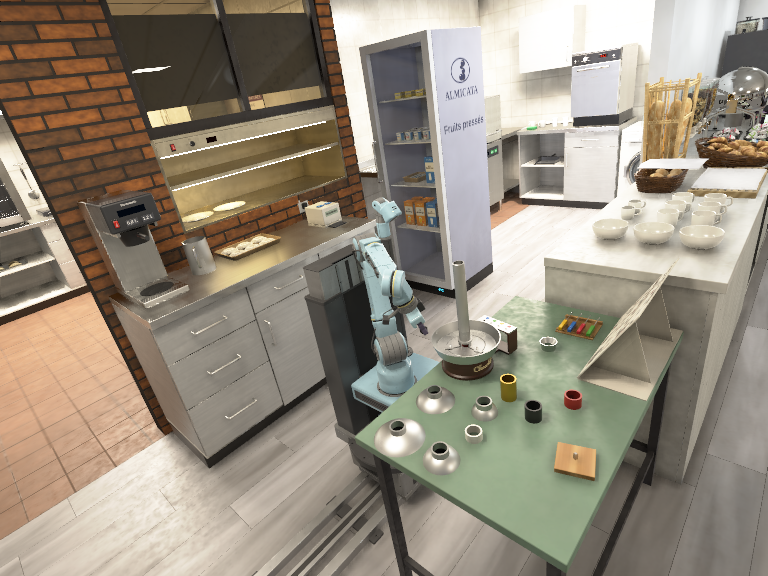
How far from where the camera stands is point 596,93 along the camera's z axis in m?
4.37

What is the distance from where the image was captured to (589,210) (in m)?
4.88

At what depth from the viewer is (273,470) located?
214.4cm

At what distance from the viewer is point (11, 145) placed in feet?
15.60

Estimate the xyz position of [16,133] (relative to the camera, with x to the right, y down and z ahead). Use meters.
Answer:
(-1.542, -0.648, 1.810)

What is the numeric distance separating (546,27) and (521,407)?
4.78 m

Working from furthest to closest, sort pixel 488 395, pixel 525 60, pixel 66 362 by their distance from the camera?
pixel 525 60 > pixel 66 362 > pixel 488 395

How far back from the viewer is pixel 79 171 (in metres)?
1.97

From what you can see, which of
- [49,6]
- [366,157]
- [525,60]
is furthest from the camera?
[525,60]

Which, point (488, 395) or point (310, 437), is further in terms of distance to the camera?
point (310, 437)

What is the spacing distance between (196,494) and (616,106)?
4.81 metres

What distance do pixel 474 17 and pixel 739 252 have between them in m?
4.99

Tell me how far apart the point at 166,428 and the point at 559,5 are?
5.54 metres

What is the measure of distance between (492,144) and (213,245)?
3569mm

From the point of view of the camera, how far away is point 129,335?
2.19m

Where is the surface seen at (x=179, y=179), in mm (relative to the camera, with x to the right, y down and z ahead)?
(-1186, -629, 2502)

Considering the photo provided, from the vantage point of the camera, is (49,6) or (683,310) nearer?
(683,310)

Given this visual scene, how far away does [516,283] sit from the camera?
11.645 feet

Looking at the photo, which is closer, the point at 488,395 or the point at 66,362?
the point at 488,395

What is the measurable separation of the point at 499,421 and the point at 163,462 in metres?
1.94

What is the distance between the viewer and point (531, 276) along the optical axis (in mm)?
3622

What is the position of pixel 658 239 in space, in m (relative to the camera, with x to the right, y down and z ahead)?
(1.039, -0.184, 1.634)

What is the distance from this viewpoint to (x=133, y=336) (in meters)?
2.13
